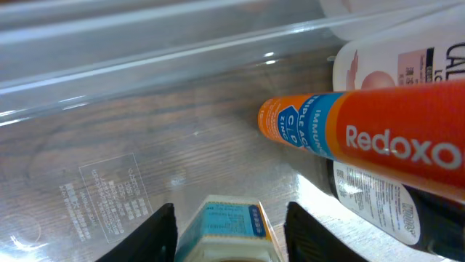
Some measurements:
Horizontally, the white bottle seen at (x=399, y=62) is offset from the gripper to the right.
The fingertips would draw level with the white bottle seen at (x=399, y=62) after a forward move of 4.9 centimeters.
